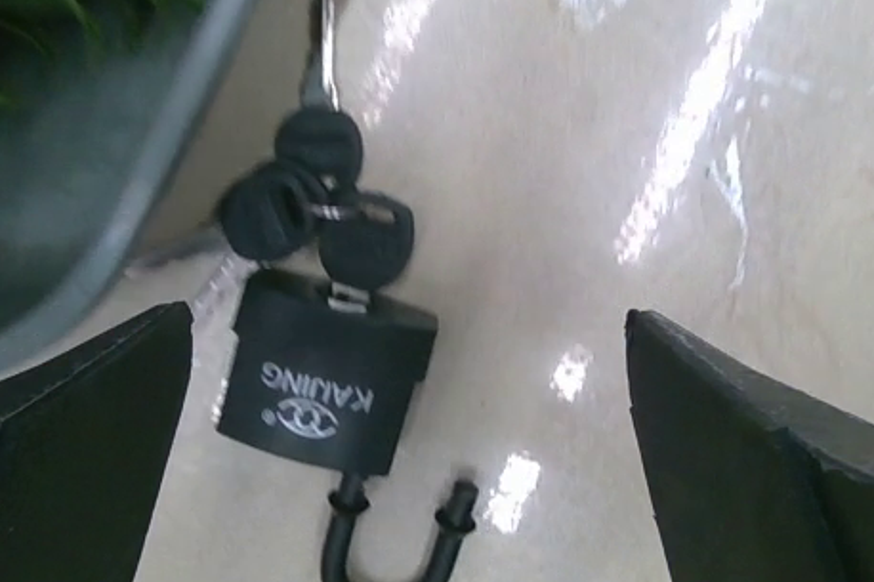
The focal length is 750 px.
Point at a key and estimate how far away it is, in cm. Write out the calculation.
Pixel: (365, 247)
Opposite edges: (359, 291), (373, 193)
Apparent span = √((373 - 359)² + (291 - 193)²) = 99 px
True span ≈ 2.9 cm
Distance = focal length · true span / apparent span = 750 · 2.9 / 99 = 22.0 cm
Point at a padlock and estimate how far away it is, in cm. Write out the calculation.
Pixel: (323, 380)
Opposite edges: (237, 351), (410, 397)
Apparent span = √((410 - 237)² + (397 - 351)²) = 179 px
True span ≈ 5.0 cm
Distance = focal length · true span / apparent span = 750 · 5.0 / 179 = 20.9 cm
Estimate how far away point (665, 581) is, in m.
0.237
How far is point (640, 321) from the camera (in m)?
0.141
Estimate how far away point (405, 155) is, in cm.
23.0
